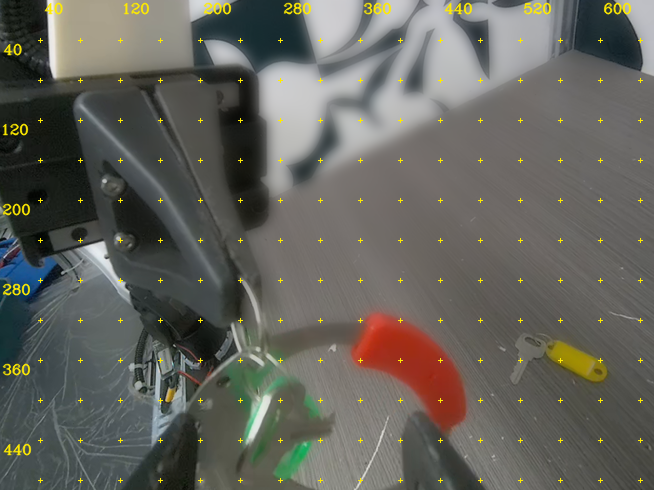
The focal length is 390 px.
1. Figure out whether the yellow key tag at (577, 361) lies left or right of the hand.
Right
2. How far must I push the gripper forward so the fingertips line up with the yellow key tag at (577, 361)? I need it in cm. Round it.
Approximately 20 cm
